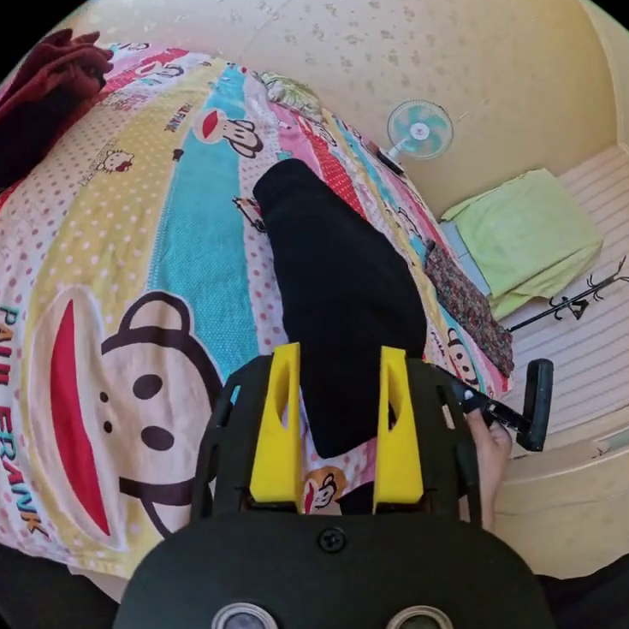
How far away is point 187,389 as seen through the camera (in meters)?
0.156

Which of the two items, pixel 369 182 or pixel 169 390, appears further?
pixel 369 182

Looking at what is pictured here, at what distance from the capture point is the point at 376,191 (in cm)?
74.7

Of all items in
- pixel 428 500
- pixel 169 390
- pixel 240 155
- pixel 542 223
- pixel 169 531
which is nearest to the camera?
pixel 428 500

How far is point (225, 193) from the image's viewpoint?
310mm

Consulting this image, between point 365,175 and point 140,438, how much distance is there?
902mm

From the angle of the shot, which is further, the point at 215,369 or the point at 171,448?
the point at 215,369

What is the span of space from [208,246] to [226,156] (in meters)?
0.241

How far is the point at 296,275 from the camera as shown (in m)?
0.228

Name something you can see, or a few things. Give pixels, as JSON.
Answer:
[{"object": "dark red garment", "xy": [23, 113]}, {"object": "shirt", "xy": [340, 310]}]

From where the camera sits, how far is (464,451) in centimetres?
6.1

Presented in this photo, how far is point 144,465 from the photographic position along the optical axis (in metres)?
0.112

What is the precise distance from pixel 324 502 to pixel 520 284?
1.985m

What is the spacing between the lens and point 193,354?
173mm

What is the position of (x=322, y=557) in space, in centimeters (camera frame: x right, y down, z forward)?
(0.0, 5.2, 3.5)

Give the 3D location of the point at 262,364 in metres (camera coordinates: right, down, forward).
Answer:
(-0.023, 0.022, 0.104)

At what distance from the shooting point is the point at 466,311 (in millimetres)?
655

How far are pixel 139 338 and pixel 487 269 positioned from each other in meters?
2.048
